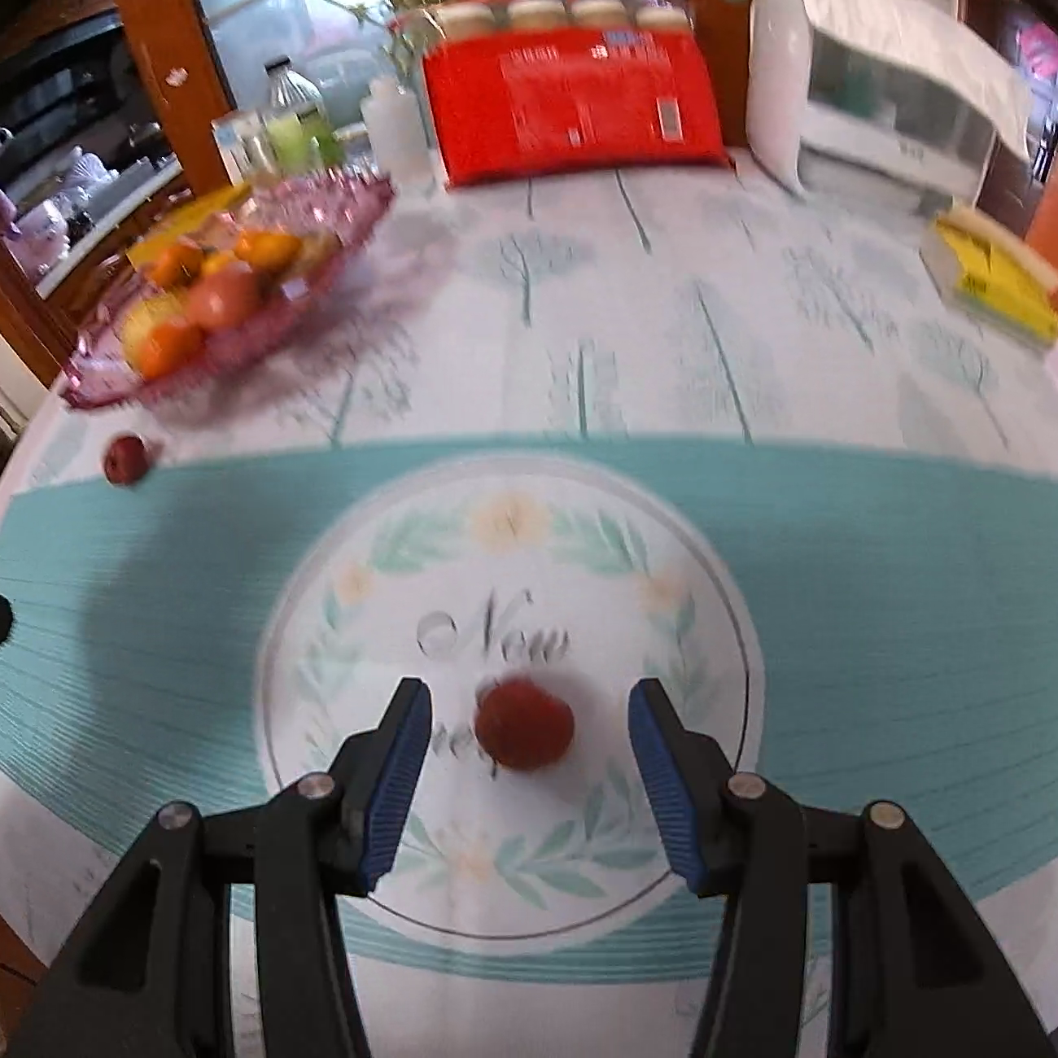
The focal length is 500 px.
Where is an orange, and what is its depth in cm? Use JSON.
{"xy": [172, 343], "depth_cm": 21.1}
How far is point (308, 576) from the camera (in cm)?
20.7
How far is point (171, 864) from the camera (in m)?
0.05
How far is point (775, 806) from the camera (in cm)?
7.0
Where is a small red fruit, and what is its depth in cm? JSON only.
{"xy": [520, 721], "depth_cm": 14.6}
